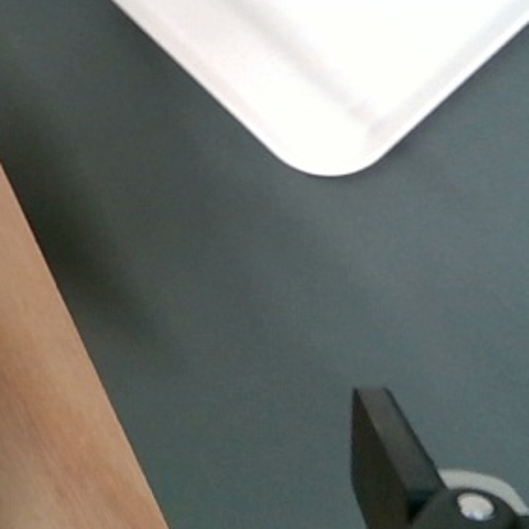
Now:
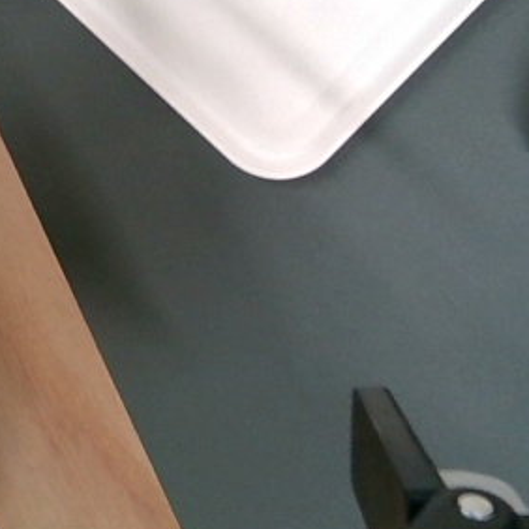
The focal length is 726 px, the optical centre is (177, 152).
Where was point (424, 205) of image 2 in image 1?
[480, 205]
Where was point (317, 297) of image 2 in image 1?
[362, 298]
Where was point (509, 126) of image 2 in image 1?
out of view
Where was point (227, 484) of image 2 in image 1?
[258, 485]
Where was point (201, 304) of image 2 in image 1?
[237, 303]
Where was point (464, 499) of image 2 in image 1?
on the gripper
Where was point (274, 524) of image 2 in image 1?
[306, 524]
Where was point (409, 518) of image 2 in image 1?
on the gripper
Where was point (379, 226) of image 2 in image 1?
[431, 226]
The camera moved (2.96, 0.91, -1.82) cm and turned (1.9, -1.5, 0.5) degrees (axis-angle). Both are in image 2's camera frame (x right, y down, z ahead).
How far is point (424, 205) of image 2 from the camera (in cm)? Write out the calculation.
Match in image 1: (480, 205)
Lens distortion: small
Corrected for the turn = (480, 205) rotated by (-1.9, 1.5, -0.5) degrees = (504, 227)
Shift in x = 504 − 424 = 80 px
Pixels from centre = 504 − 177 = 327 px
Depth = (focal length × move right − pixels from centre × move ahead) / shift = (726 × 2.96 − 327 × (-1.82)) / 80 = (2148.96 − (-595.14)) / 80 = 2744.1 / 80 = 34.3 cm
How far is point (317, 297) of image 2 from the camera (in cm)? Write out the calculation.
Match in image 1: (362, 298)
Lens distortion: small
Corrected for the turn = (362, 298) rotated by (-1.9, 1.5, -0.5) degrees = (385, 323)
Shift in x = 385 − 317 = 68 px
Pixels from centre = 385 − 177 = 208 px
Depth = (focal length × move right − pixels from centre × move ahead) / shift = (726 × 2.96 − 208 × (-1.82)) / 68 = (2148.96 − (-378.56)) / 68 = 2527.52 / 68 = 37.2 cm
